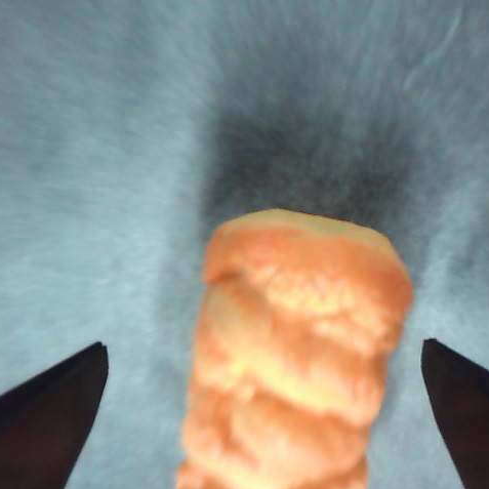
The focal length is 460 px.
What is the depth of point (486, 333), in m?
0.15
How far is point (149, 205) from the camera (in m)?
0.16
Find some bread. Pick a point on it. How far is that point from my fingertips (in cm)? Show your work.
Where the fingertips would meet: pixel (268, 355), depth ≈ 12.3 cm
Bread: pixel (292, 349), depth ≈ 10.4 cm
Forward = object depth - fingertip depth = 10.4 - 12.3 = -1.9 cm
Right of the fingertips ≈ 0.5 cm
Down from the fingertips ≈ -0.6 cm
Distance = sqrt(forward^2 + right^2 + down^2) = sqrt((-1.9)^2 + 0.5^2 + (-0.6)^2) = 2.1 cm
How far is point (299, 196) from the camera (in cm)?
14.7
